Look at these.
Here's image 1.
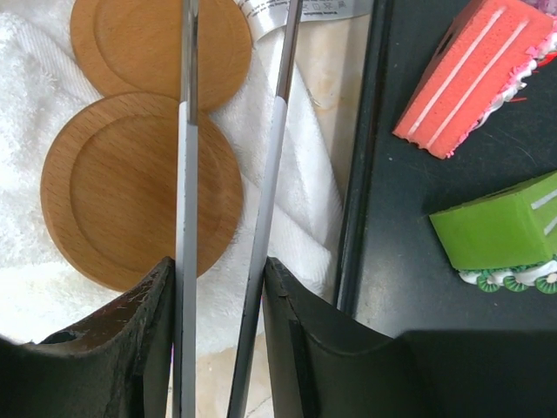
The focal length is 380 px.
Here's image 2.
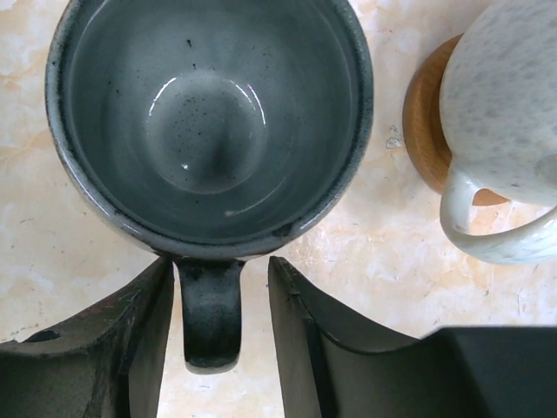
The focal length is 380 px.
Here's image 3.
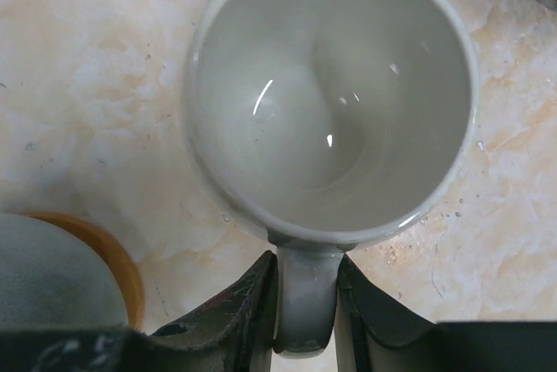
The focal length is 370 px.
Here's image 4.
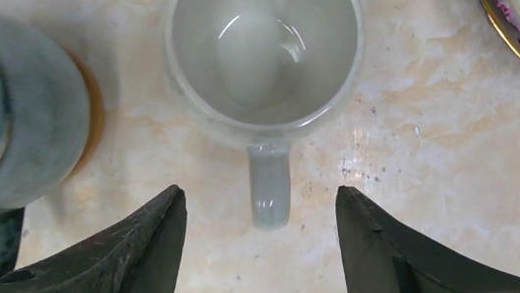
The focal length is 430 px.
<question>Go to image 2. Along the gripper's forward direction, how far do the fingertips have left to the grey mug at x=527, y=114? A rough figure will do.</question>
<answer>0.03 metres.</answer>
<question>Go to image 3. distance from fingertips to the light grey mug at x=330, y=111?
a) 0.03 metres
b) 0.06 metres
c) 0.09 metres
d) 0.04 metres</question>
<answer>b</answer>
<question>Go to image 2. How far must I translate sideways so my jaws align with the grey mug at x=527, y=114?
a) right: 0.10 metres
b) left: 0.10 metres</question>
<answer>a</answer>
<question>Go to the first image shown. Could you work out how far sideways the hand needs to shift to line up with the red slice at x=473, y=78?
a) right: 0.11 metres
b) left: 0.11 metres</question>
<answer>a</answer>
